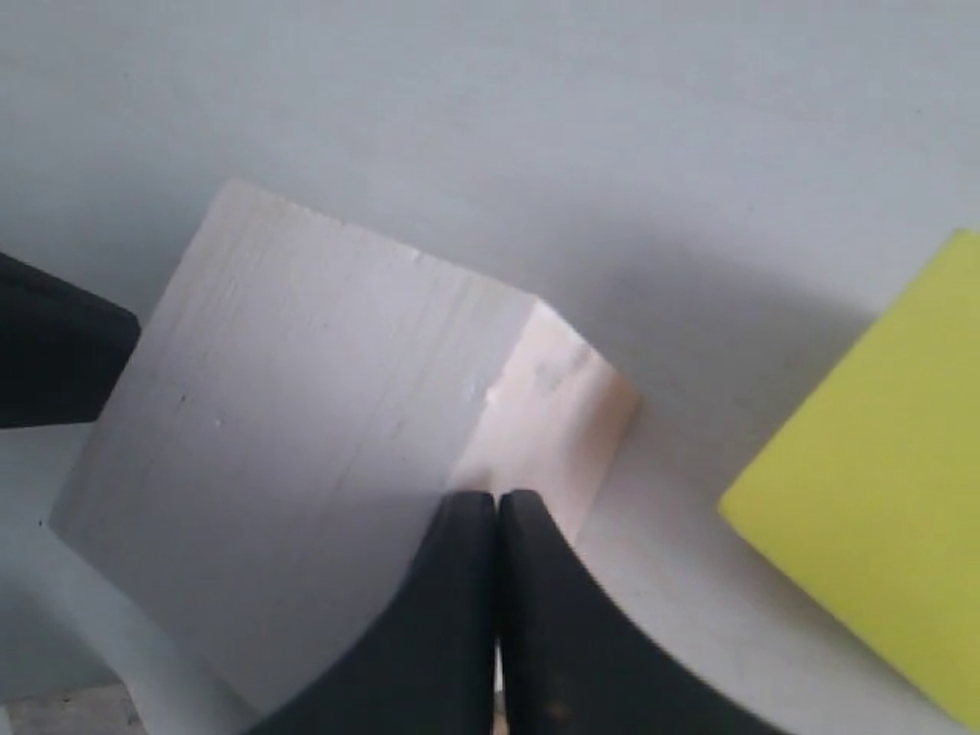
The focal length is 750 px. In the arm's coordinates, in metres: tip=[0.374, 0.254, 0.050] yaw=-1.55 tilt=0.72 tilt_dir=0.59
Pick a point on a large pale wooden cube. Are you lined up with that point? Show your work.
Large pale wooden cube: pixel (316, 460)
Where the gripper would land if lowered vertically: (614, 538)
Offset right in the image ≈ -0.031 m
Offset up in the image ≈ 0.015 m
Image right, in the arm's axes = (cos(yaw), sin(yaw)) = (cos(-1.55), sin(-1.55)) = (0.021, -1.000)
Image up, in the arm's axes = (-sin(yaw), cos(yaw)) = (1.000, 0.021)
Move = offset right * image right + offset up * image up = -0.031 * (0.021, -1.000) + 0.015 * (1.000, 0.021) = (0.014, 0.031) m
New position = tip + move = (0.374, 0.254) + (0.014, 0.031) = (0.388, 0.285) m
Distance to move = sqrt(0.014^2 + 0.031^2) = 0.034 m
Lined up (within 0.02 m)? 0.034 >= 0.02, so no
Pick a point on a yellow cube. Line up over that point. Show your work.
Yellow cube: pixel (881, 475)
Where the gripper would land if lowered vertically: (614, 538)
Offset right in the image ≈ 0.056 m
Offset up in the image ≈ 0.013 m
Image right, in the arm's axes = (cos(yaw), sin(yaw)) = (cos(-1.55), sin(-1.55)) = (0.021, -1.000)
Image up, in the arm's axes = (-sin(yaw), cos(yaw)) = (1.000, 0.021)
Move = offset right * image right + offset up * image up = 0.056 * (0.021, -1.000) + 0.013 * (1.000, 0.021) = (0.014, -0.056) m
New position = tip + move = (0.374, 0.254) + (0.014, -0.056) = (0.388, 0.198) m
Distance to move = sqrt(0.014^2 + (-0.056)^2) = 0.058 m
Lined up to begin with (within 0.02 m)? 0.058 >= 0.02, so no
